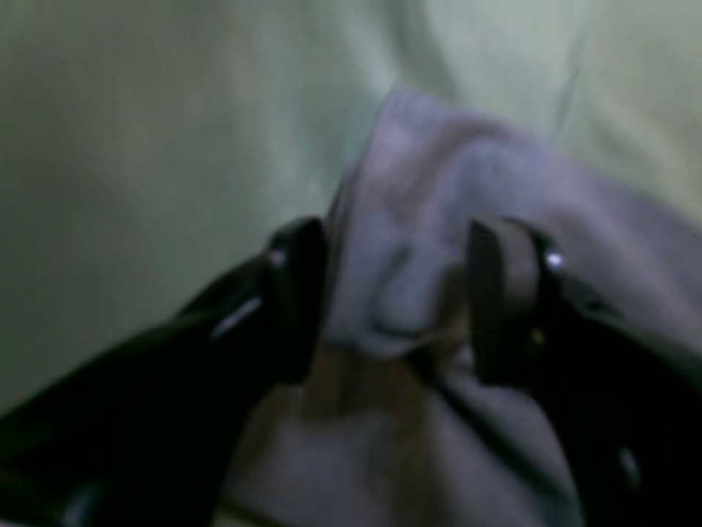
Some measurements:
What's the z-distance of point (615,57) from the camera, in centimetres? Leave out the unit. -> 18.3
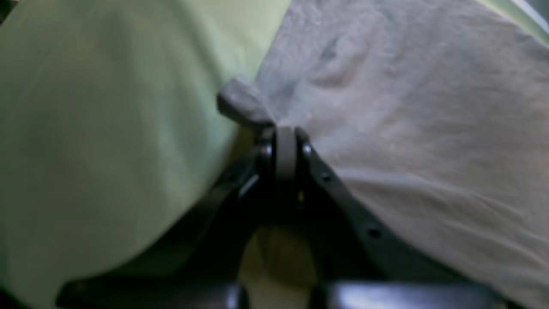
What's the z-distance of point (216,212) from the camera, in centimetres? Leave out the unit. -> 7.0
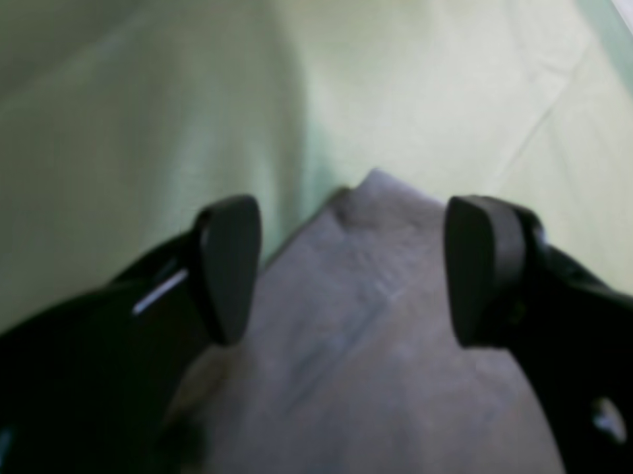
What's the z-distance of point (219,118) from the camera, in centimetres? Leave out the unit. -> 21.2
